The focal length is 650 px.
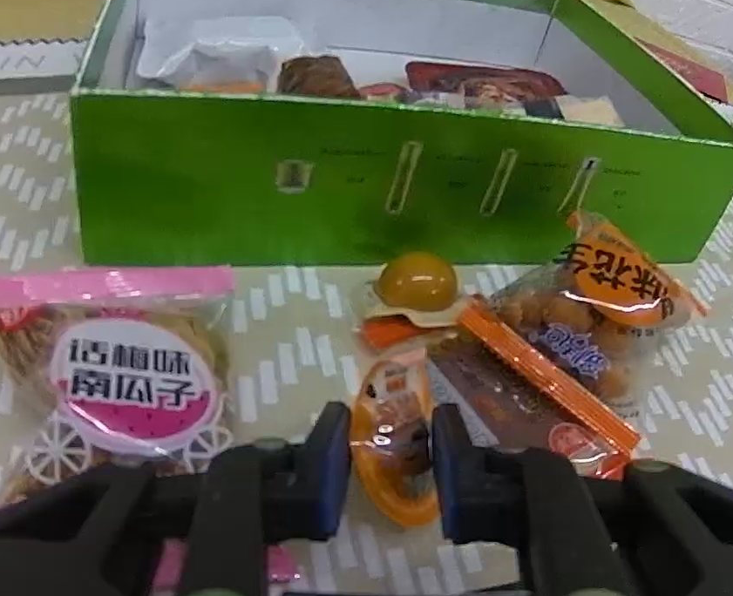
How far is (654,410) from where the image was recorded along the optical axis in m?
0.219

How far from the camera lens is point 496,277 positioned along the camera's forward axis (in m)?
0.257

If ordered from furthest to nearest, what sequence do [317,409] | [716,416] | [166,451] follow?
[716,416]
[317,409]
[166,451]

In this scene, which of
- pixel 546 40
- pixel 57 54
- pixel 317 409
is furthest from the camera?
pixel 546 40

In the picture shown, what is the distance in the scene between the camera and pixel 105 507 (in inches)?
3.13

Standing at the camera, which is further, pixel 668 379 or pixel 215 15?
pixel 215 15

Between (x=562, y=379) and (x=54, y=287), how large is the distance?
0.510 ft

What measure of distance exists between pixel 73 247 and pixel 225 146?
0.248 feet

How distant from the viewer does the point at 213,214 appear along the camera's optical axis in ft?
0.705

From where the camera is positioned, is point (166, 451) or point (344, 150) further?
point (344, 150)

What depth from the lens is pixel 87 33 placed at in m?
0.359

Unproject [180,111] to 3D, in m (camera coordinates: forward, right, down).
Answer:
(0.184, -0.056, -0.055)

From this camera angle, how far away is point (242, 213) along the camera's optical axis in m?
0.217

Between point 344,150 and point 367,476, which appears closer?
point 367,476

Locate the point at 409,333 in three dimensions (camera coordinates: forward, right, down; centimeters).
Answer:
(21.7, 1.4, 1.2)

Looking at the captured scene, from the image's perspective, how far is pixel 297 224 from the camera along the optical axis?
0.226 meters

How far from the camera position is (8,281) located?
0.167 metres

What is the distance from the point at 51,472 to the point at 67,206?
14.1 cm

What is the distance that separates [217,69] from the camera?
1.024 ft

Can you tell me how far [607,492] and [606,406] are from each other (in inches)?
4.62

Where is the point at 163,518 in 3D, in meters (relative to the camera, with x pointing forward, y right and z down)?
(0.090, -0.030, 0.033)

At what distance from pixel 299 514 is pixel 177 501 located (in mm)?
18
